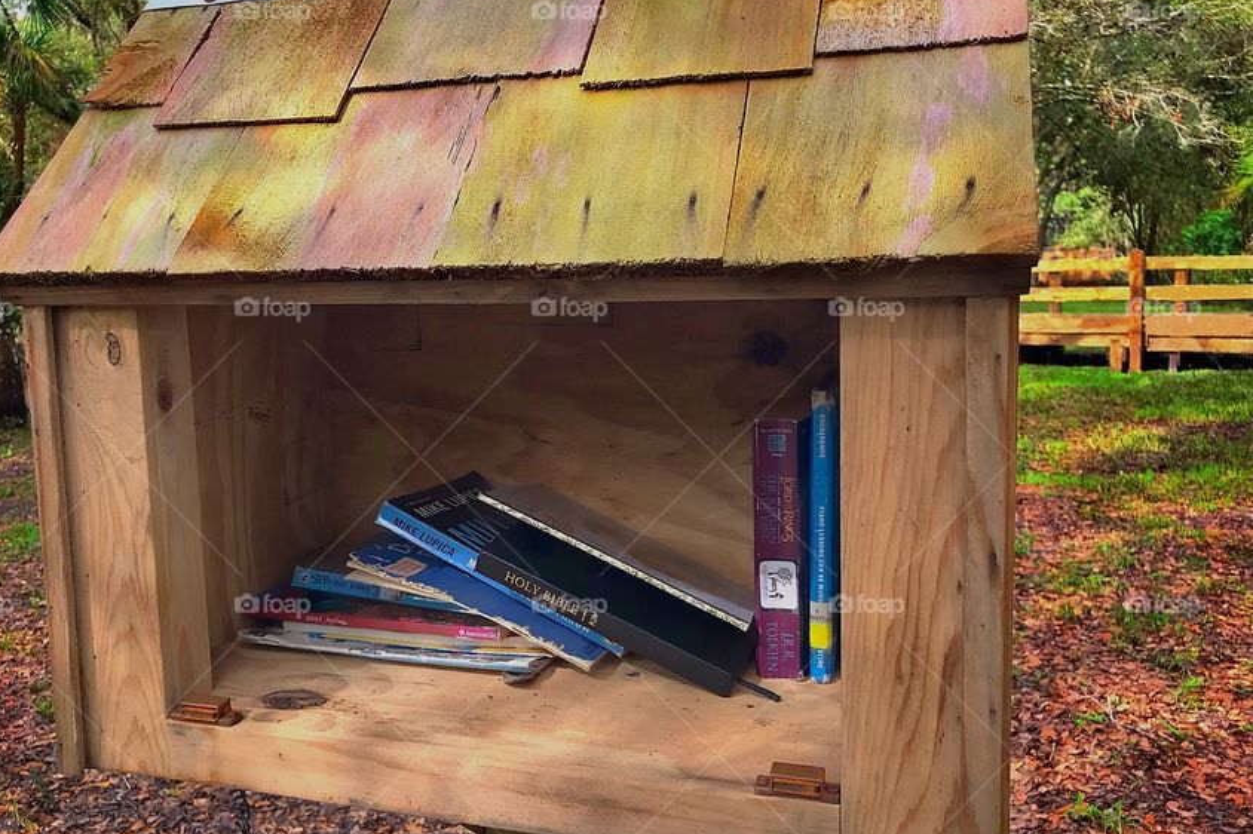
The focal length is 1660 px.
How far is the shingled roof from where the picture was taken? Approximately 106.8 cm
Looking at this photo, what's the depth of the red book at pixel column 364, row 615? Approximately 128.4 cm
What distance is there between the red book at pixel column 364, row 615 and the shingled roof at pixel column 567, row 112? Approximately 44.0 cm
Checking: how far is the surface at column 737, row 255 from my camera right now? Approximately 95.5 cm
